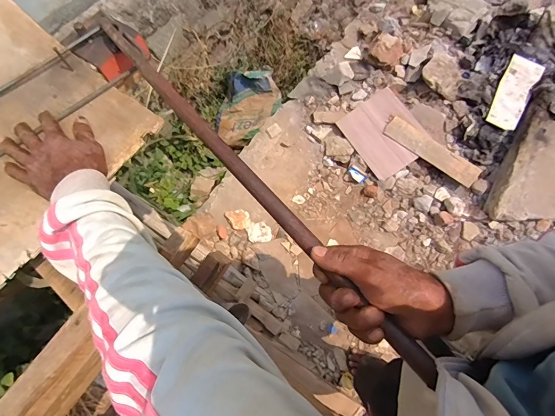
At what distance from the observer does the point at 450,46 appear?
1.61m

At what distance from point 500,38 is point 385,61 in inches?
20.20

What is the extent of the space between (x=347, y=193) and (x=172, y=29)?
1.14 metres

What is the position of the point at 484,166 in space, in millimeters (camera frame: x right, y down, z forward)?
(878, -177, 1463)

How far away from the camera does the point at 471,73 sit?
1511mm

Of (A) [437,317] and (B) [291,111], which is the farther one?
(B) [291,111]

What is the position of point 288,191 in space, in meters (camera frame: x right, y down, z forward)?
(0.051, -0.075, 1.553)

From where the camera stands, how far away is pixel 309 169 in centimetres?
156.3

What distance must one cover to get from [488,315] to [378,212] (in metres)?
1.20

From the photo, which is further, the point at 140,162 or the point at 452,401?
the point at 140,162

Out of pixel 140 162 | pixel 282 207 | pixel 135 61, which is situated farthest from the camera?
pixel 140 162

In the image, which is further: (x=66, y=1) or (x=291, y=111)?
(x=291, y=111)

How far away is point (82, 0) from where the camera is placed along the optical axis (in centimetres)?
135.4

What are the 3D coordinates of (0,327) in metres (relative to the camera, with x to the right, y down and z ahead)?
(-1.396, 0.603, 1.744)

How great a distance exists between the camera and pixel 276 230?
1.45 m

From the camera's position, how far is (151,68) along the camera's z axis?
0.48 meters

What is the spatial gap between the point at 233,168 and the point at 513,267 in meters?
0.30

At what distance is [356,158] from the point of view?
60.68 inches

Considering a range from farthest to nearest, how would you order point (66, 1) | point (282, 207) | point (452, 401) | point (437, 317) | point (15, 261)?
point (66, 1)
point (15, 261)
point (282, 207)
point (437, 317)
point (452, 401)

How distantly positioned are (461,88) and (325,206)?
2.552 ft

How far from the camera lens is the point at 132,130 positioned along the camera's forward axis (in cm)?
49.3

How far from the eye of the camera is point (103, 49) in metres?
0.54

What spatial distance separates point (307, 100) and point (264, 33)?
752 mm
